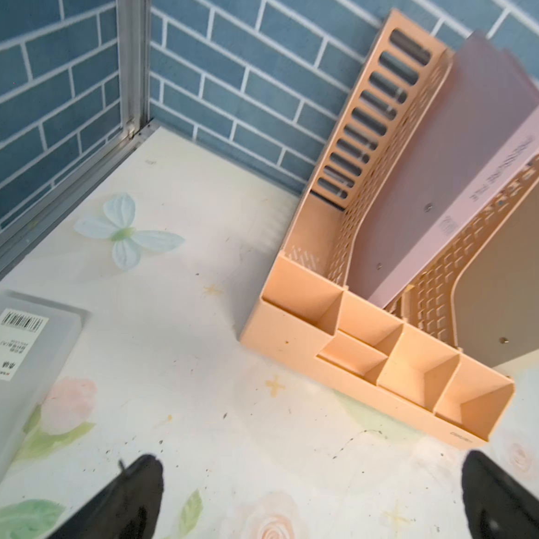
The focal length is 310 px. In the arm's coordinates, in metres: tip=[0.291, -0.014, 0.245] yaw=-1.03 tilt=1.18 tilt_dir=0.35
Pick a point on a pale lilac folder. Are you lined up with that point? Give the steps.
Pale lilac folder: pixel (491, 119)
Spot straight below the gripper: (191, 514)
Offset right in the image ≈ 0.140 m
Offset up in the image ≈ 0.233 m
Image right, in the arm's axes = (cos(yaw), sin(yaw)) = (cos(-1.03), sin(-1.03)) = (0.515, -0.857)
Image up, in the arm's axes = (-sin(yaw), cos(yaw)) = (0.857, 0.515)
Move = offset right · image right + offset up · image up = 0.140 · (0.515, -0.857) + 0.233 · (0.857, 0.515) = (0.272, 0.000) m
Target = tip + move = (0.291, -0.014) + (0.272, 0.000) = (0.563, -0.014) m
Length of the move = √(0.272² + 0.000²) = 0.272 m
Lined up (within 0.02 m)? 0.272 ≥ 0.02, so no
